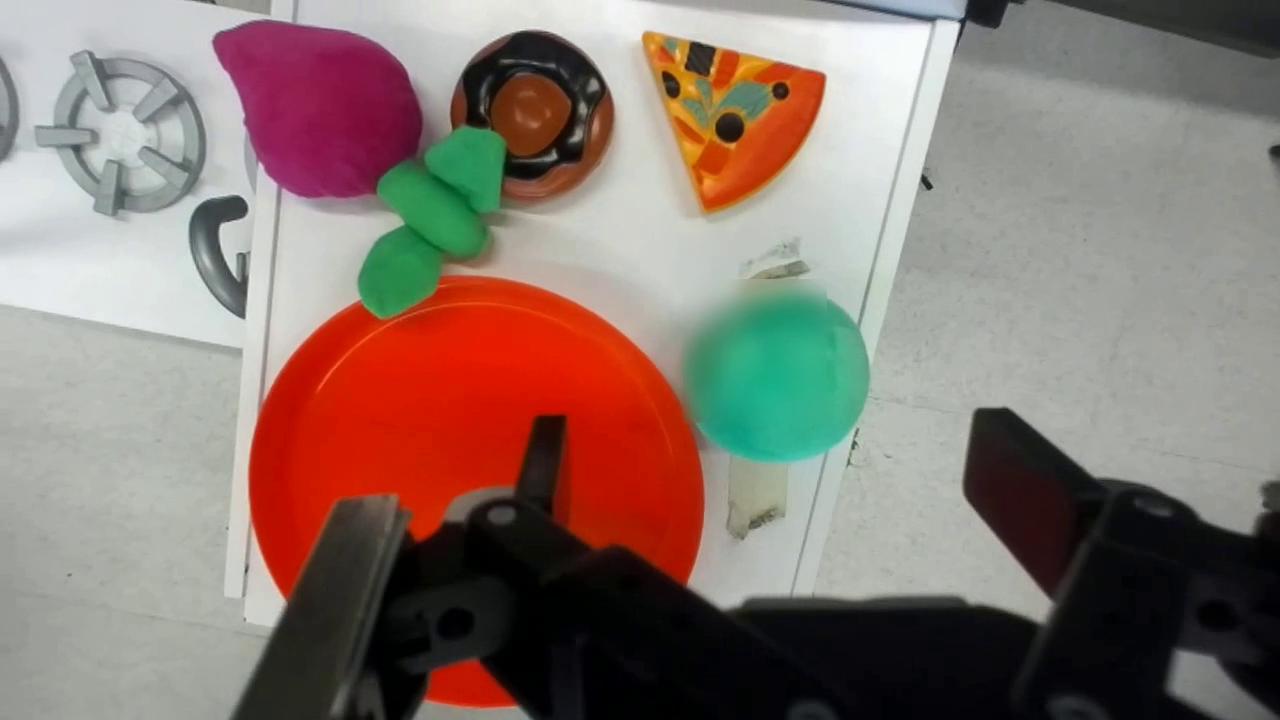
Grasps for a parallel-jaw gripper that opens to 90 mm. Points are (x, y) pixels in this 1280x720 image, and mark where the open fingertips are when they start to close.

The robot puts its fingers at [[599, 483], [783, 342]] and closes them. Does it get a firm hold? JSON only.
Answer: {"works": false, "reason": "finger_hits_object"}

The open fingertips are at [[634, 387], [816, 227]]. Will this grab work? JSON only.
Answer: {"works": false, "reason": "slips"}

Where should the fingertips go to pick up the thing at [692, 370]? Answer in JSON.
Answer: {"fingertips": [[679, 442], [869, 295]]}

